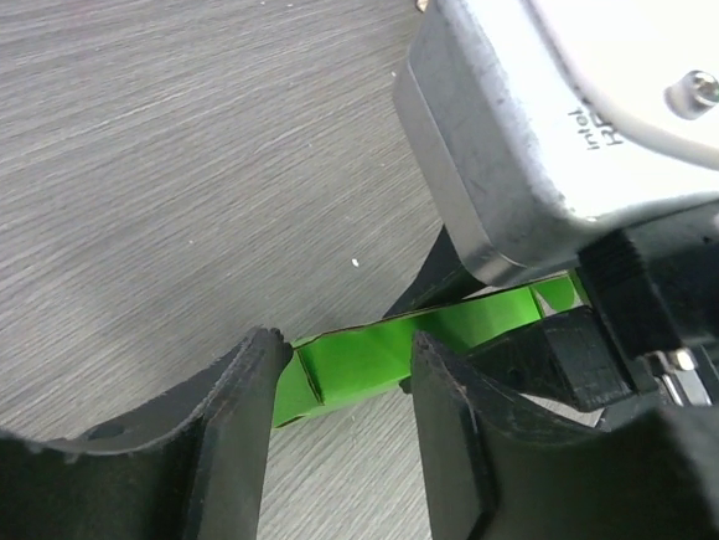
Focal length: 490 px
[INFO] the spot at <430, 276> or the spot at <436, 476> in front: spot at <436, 476>
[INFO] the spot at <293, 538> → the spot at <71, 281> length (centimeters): 15.7
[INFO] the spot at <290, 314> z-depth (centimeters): 26.4
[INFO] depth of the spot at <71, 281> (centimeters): 22.2
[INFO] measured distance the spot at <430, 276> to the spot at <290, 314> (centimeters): 10.8
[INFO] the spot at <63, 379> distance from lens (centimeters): 20.5
